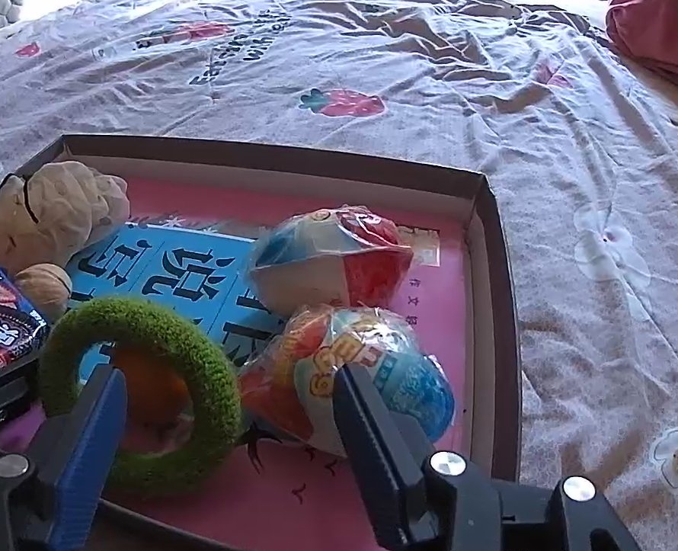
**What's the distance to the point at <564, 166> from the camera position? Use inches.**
13.7 inches

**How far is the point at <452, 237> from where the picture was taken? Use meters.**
0.268 meters

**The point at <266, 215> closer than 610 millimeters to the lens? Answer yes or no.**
yes

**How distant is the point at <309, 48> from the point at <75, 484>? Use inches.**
20.4 inches

